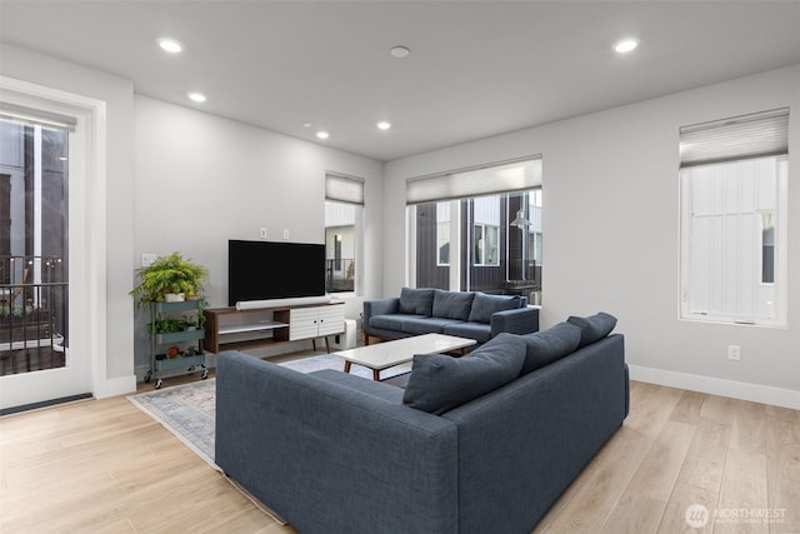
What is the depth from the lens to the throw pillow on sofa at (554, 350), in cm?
196.8
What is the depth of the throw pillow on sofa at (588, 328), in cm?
242.2
